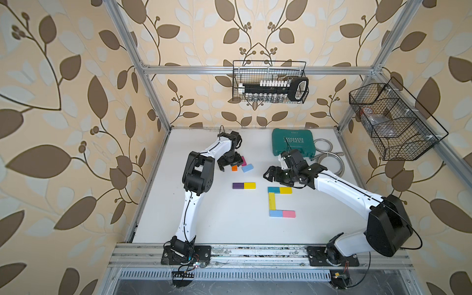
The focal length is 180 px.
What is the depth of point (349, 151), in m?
1.17
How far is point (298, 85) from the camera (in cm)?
84.2
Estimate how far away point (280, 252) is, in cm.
75.8
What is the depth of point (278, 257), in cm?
75.2
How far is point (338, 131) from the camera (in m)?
1.24
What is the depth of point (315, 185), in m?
0.59
